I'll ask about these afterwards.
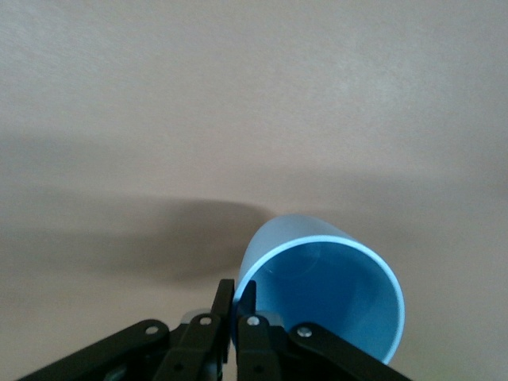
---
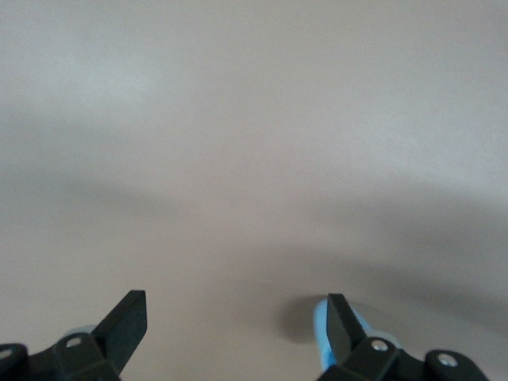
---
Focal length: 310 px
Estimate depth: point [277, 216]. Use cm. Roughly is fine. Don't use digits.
forty-five centimetres
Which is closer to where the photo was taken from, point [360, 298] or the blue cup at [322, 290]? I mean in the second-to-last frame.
point [360, 298]
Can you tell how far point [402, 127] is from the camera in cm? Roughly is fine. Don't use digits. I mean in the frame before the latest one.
twenty-seven centimetres
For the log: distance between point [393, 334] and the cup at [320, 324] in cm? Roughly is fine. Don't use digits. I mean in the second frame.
fifteen centimetres
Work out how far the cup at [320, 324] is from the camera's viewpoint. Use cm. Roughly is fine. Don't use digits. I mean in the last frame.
forty-three centimetres
